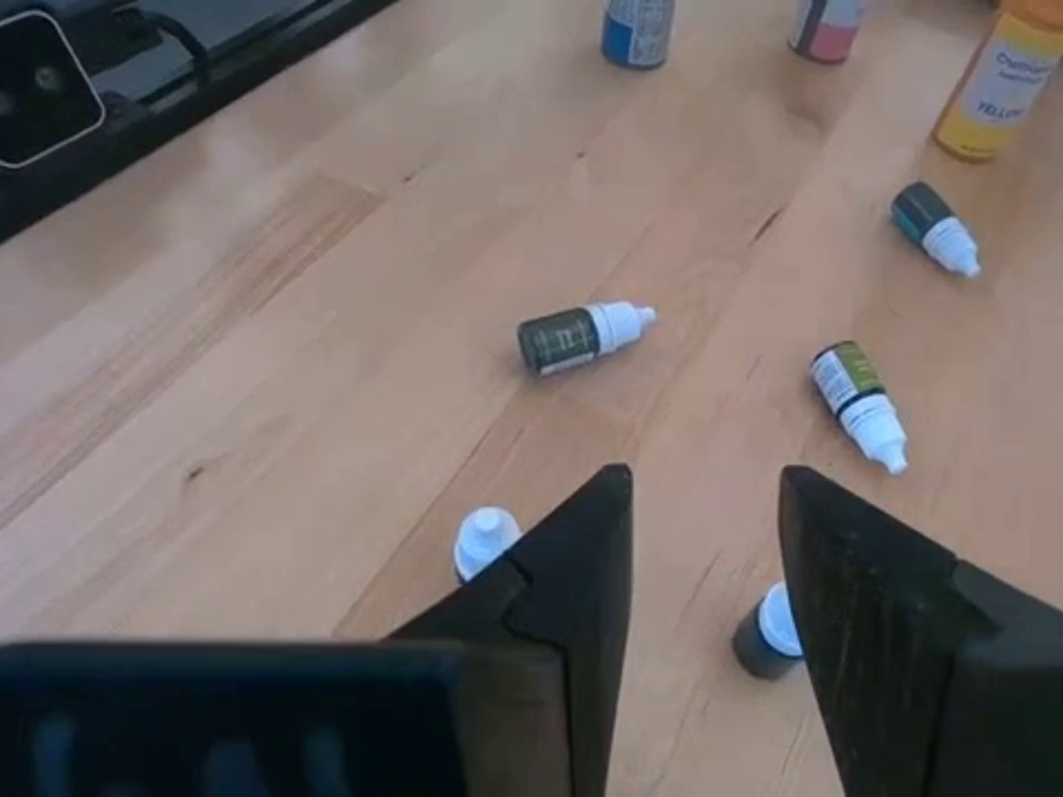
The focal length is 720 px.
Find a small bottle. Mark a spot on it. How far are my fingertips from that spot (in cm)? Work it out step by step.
Where the fingertips would meet: at (705, 520), depth ≈ 10.9 cm
Small bottle: at (844, 375), depth ≈ 24.4 cm
Forward = object depth − fingertip depth = 24.4 − 10.9 = 13.5 cm
Right of the fingertips ≈ 6.1 cm
Down from the fingertips ≈ -2.6 cm
Distance = √(forward² + right² + down²) = √(13.5² + 6.1² + (-2.6)²) = 15.0 cm
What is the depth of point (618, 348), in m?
0.257
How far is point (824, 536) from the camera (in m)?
0.087
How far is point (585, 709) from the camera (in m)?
0.065
